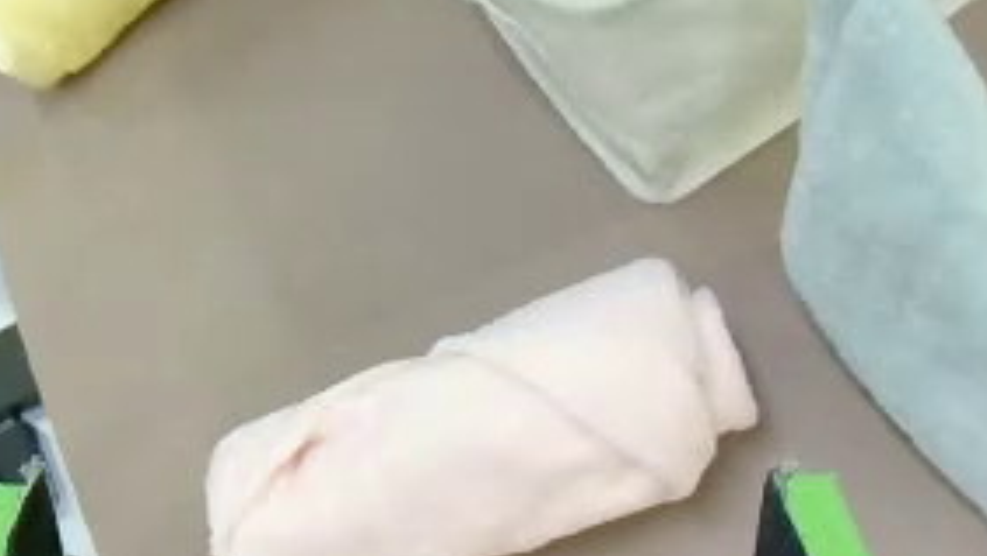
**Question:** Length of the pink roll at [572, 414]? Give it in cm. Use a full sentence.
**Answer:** The object referred to as the pink roll at [572, 414] is roughly 21.3 cm long.

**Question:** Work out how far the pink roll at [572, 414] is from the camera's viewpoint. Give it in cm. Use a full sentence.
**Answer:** From the lens, the pink roll at [572, 414] is about 44.3 cm away.

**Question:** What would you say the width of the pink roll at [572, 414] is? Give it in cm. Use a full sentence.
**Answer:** The real-world width of the pink roll at [572, 414] is close to 8.4 cm.

